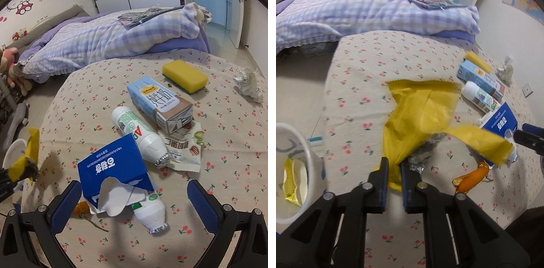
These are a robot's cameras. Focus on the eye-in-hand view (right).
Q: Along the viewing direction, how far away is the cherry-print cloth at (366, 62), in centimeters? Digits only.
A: 22.1
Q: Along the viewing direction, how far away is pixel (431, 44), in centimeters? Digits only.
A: 30.3
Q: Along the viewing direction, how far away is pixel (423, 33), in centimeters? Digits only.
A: 31.6
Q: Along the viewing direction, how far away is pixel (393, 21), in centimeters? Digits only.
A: 28.4
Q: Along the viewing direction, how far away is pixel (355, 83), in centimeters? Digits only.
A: 19.8
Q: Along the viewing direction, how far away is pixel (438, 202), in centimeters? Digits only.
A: 6.5
